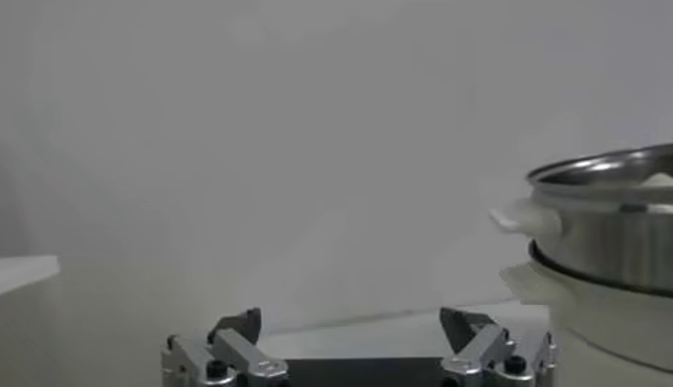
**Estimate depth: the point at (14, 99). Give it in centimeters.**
Roughly 68.2 cm.

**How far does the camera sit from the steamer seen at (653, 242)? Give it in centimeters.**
It's about 29.0 cm away.

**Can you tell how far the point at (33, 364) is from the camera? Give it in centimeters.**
It's about 73.9 cm away.

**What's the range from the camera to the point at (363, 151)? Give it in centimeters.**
Maybe 68.3 cm.

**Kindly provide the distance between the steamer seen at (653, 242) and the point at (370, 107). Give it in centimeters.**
It's about 44.5 cm.

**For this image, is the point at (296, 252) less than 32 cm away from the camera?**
No

